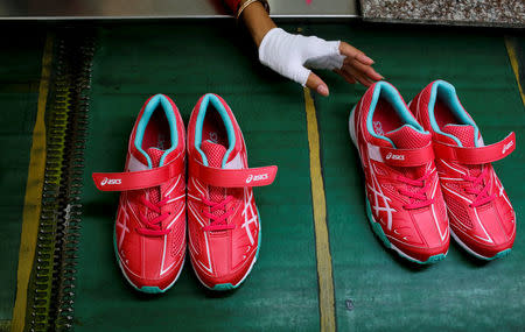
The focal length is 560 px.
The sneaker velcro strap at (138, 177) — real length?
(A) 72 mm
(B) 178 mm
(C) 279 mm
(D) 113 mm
(D) 113 mm
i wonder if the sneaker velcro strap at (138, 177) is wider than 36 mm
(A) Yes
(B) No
(B) No
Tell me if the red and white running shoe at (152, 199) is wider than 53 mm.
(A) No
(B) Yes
(B) Yes
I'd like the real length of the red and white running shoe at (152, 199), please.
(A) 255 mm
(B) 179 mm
(A) 255 mm
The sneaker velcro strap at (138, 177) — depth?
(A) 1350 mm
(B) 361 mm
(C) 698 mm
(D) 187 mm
(C) 698 mm
